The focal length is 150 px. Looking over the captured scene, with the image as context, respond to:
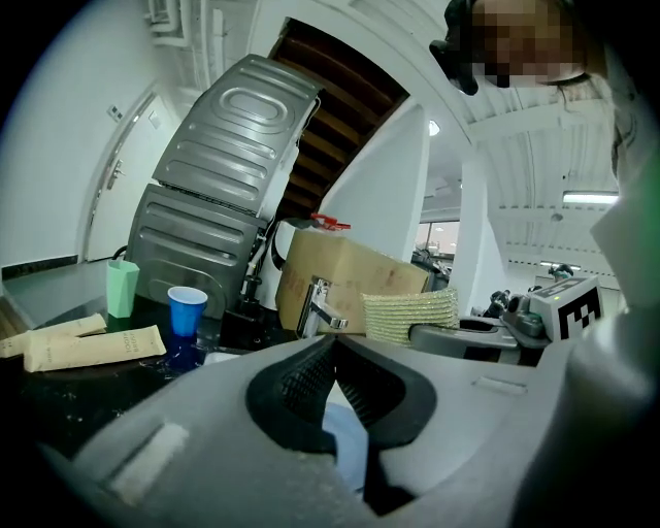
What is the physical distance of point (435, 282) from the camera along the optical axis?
1.34 metres

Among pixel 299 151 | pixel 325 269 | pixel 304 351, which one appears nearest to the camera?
pixel 304 351

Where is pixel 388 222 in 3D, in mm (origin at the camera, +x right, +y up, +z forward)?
(403, 278, 1074)

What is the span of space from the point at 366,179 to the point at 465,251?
1206 millimetres

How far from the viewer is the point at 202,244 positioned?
1.557ft

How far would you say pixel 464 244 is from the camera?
1238mm

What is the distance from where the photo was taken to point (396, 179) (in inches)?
43.53

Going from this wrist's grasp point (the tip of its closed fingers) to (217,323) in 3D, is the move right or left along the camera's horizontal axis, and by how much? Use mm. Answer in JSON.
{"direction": "left", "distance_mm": 275}

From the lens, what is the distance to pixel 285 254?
49.14 inches

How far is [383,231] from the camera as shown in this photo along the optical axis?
3.594 ft

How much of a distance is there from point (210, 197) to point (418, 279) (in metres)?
0.90

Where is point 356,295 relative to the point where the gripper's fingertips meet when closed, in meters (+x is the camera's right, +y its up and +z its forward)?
(0.069, -0.059, 0.382)

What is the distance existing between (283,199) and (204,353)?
219.3 centimetres

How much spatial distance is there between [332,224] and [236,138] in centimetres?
55.4

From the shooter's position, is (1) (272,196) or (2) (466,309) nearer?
(1) (272,196)

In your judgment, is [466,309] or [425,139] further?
[466,309]

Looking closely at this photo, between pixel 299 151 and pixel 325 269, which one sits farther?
pixel 299 151

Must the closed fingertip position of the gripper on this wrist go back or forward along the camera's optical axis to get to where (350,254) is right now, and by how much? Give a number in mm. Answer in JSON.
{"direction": "forward", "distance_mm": 342}

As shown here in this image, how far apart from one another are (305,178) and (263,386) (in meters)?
2.18

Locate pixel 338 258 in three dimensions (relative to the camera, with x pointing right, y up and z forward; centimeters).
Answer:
(1.8, 0.7, 44.5)

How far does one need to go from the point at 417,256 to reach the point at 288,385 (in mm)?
1246

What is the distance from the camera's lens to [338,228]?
2.331 ft

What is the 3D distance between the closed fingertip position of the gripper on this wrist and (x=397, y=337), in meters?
0.09

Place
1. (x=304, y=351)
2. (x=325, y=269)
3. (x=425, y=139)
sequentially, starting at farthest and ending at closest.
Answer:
1. (x=425, y=139)
2. (x=325, y=269)
3. (x=304, y=351)

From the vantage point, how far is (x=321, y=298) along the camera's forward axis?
1.219 ft

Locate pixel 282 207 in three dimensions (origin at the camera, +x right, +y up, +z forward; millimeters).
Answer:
(-762, 800, 2225)

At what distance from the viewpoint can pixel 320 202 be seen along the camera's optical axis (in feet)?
7.11
